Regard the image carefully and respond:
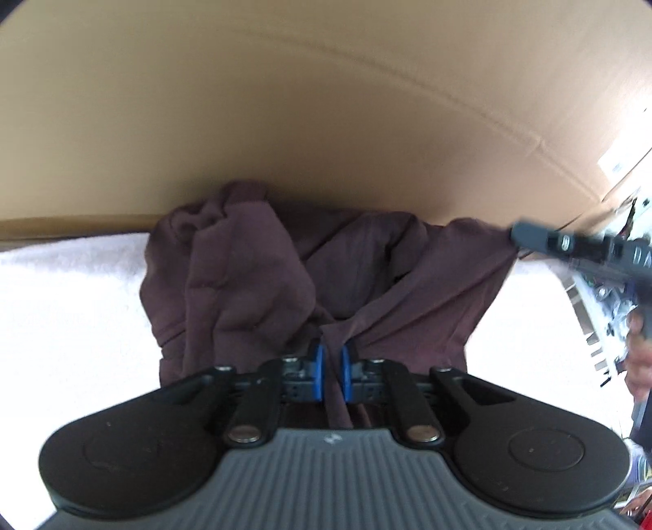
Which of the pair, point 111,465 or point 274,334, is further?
point 274,334

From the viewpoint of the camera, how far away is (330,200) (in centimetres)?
20.6

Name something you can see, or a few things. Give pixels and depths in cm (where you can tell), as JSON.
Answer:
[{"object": "white towel-like cover", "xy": [69, 310]}, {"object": "dark brown garment", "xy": [261, 294], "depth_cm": 14.1}, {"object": "cardboard wall", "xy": [326, 122], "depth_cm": 14.4}]

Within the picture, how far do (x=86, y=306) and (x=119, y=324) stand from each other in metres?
0.029

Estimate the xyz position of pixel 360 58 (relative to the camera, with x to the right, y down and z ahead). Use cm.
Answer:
(1.3, -9.7, 11.1)

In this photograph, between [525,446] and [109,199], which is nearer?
[525,446]

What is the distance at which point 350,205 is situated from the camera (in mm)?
215

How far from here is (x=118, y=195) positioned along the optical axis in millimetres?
154

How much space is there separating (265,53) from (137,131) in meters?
0.075

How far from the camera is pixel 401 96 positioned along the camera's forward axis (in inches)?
5.26

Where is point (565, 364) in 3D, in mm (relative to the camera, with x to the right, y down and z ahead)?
(298, 115, 291)

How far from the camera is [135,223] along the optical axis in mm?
179

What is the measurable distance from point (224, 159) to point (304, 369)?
0.395 feet

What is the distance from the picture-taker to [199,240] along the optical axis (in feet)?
0.438

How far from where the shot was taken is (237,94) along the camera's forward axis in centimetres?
11.9

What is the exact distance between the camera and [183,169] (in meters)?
0.152

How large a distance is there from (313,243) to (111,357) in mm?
144

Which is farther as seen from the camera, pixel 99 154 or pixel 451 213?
pixel 451 213
